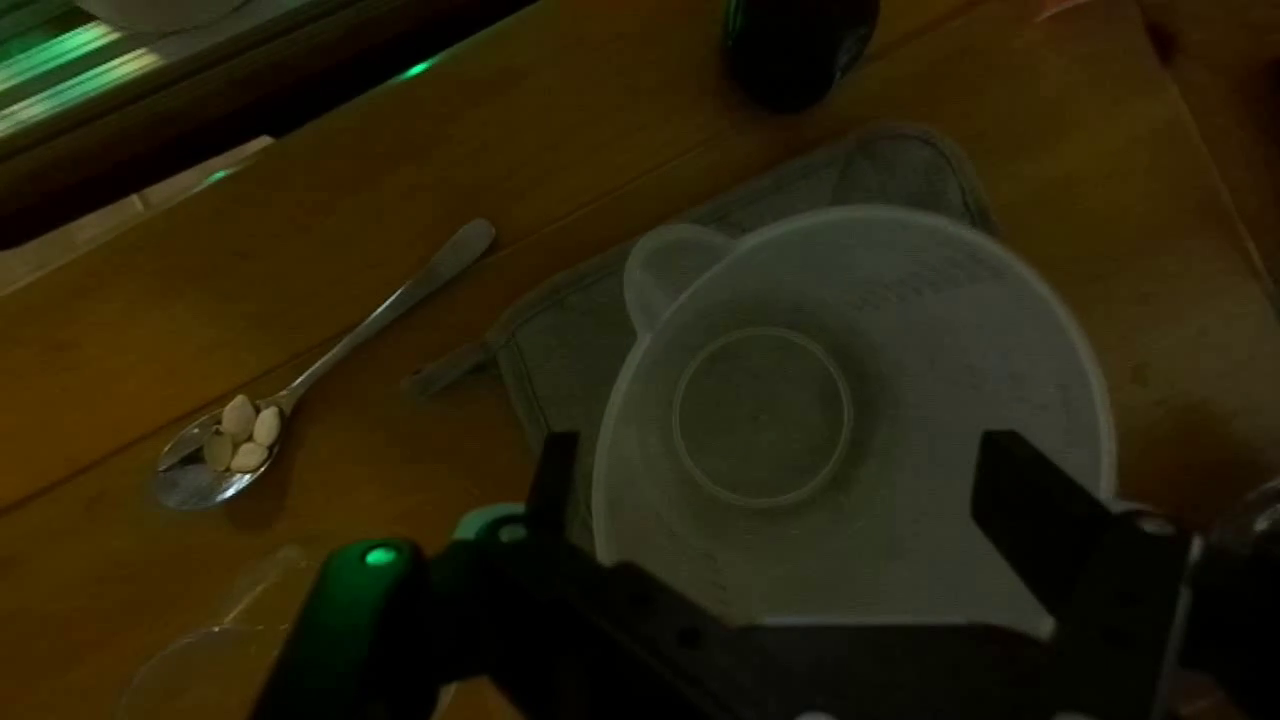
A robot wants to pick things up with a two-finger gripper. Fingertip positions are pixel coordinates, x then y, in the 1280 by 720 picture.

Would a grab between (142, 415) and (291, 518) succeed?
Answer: Yes

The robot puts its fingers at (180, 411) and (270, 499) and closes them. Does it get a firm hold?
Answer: Yes

